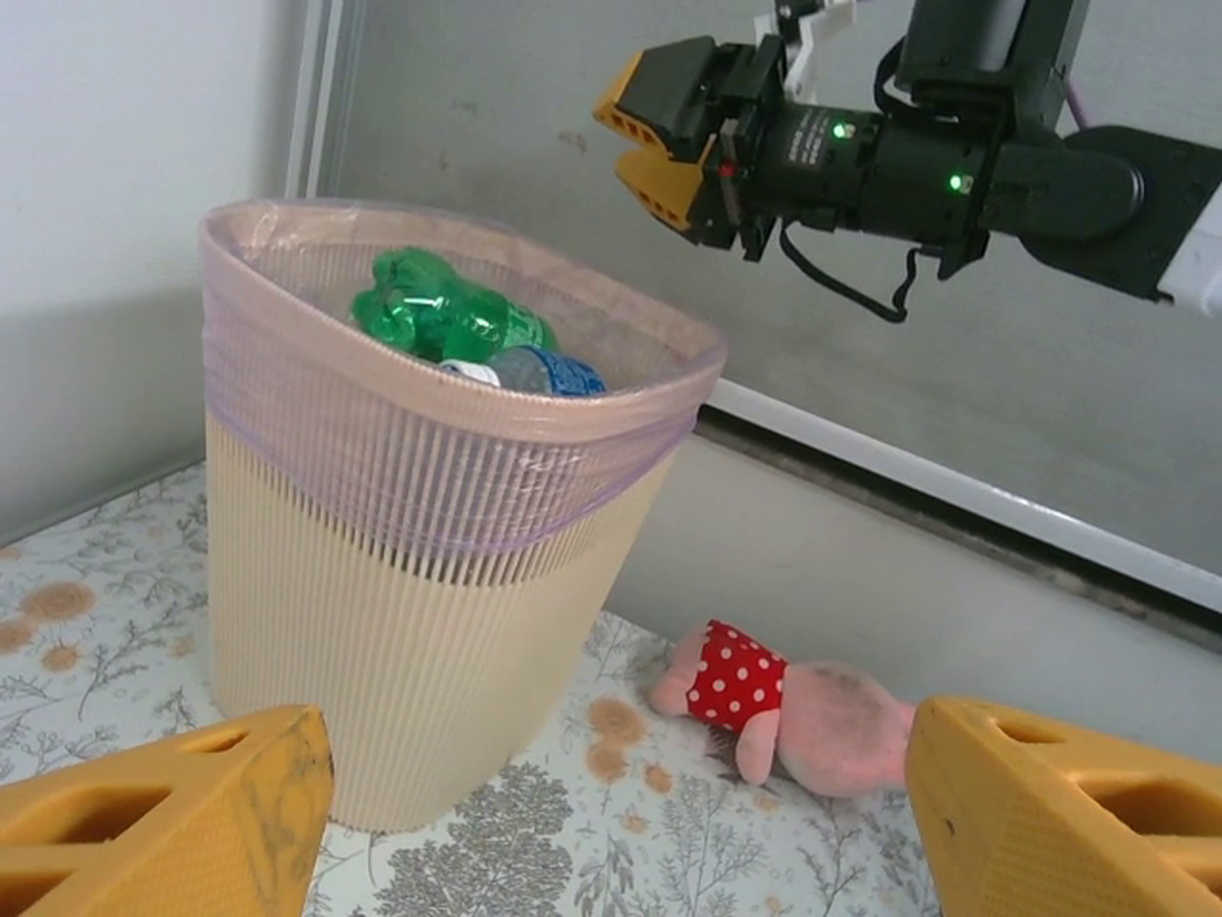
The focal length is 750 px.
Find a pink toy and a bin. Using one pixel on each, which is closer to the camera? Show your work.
Pink toy: pixel (825, 717), depth ≈ 54.2 cm
Bin: pixel (422, 526), depth ≈ 33.0 cm
Comparison: 33.0 < 54.2
Answer: bin
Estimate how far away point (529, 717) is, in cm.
49.1
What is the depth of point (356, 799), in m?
0.427
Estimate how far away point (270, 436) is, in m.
0.337
